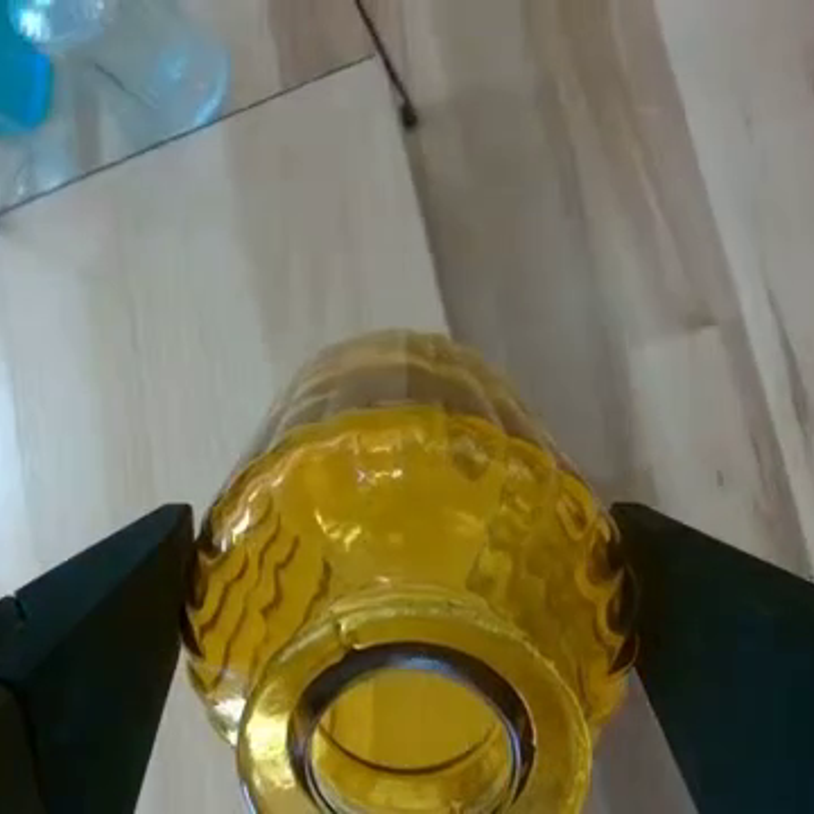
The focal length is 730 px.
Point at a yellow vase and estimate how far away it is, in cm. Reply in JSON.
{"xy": [408, 622], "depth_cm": 8.2}
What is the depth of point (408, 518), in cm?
8.7
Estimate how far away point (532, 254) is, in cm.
30.7
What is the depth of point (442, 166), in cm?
32.4
